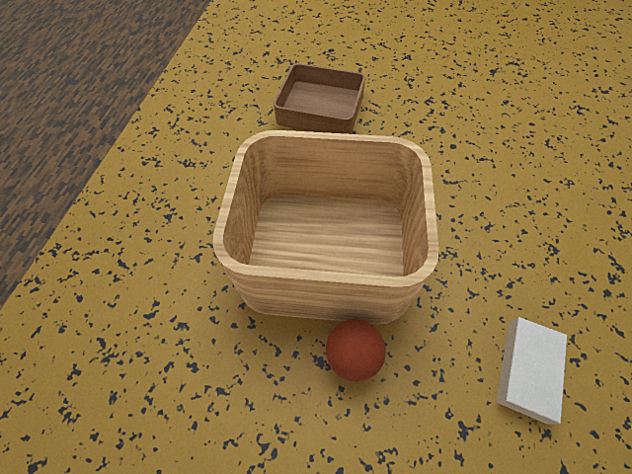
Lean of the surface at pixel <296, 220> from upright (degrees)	90
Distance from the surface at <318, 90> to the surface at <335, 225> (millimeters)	261
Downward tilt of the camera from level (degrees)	60
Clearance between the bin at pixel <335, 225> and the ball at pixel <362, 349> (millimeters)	6
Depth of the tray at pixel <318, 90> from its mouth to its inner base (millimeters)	29
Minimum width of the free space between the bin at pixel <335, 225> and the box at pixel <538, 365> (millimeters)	102
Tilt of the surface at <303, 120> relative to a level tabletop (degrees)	90
